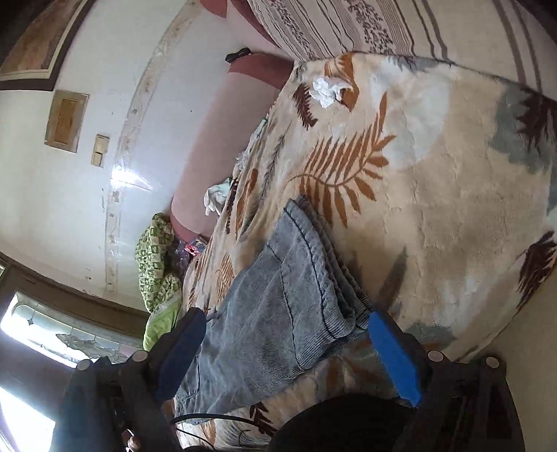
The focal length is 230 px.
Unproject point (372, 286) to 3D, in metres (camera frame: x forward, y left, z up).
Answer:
(0.153, -0.070, -0.045)

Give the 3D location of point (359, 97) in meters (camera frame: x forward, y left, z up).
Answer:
(0.229, -0.096, 0.158)

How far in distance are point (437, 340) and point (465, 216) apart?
0.080 metres

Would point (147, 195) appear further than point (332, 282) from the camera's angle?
Yes

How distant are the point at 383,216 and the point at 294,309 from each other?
0.111 m

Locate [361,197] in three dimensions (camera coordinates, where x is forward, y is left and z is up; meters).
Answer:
(0.187, -0.073, 0.026)

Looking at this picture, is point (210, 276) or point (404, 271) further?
point (210, 276)

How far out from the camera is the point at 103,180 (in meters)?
0.933

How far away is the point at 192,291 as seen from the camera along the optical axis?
0.799 metres

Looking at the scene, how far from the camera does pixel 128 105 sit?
786 millimetres

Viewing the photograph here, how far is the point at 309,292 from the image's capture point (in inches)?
7.11

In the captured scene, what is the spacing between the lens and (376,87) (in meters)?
0.189

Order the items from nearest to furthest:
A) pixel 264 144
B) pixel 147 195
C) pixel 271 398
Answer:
pixel 271 398, pixel 264 144, pixel 147 195

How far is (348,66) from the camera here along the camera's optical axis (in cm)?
23.3

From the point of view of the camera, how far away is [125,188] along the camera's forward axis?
997 mm

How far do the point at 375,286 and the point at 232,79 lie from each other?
2.649 feet

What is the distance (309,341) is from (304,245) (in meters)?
0.091

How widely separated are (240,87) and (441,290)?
78.6cm

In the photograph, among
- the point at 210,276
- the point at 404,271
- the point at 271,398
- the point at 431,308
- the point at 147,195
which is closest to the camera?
the point at 431,308

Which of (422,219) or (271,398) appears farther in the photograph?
(271,398)

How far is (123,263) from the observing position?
1225 millimetres

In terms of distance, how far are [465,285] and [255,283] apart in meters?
0.233

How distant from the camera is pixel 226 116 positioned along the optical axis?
69.9 centimetres
